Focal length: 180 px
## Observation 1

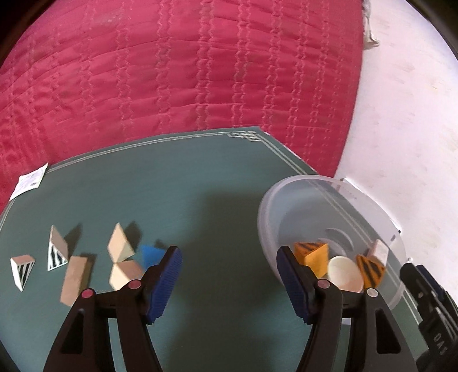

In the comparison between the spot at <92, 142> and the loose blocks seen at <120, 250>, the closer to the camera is the loose blocks seen at <120, 250>.
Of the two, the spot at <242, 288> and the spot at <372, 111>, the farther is the spot at <372, 111>.
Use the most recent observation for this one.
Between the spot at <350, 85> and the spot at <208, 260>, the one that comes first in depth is the spot at <208, 260>.
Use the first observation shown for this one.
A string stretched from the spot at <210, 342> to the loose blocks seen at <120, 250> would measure 127 mm.
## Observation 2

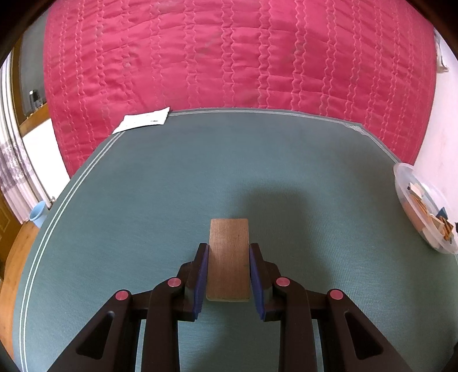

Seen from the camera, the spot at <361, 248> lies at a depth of 149 mm.
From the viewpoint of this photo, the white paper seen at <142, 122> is 413 mm away.
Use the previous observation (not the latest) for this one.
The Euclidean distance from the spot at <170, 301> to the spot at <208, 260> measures 60 mm.
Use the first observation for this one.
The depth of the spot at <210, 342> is 106 mm.
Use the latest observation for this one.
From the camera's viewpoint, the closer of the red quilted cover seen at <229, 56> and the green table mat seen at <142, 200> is the green table mat.
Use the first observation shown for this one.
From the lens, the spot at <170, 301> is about 134 mm away.
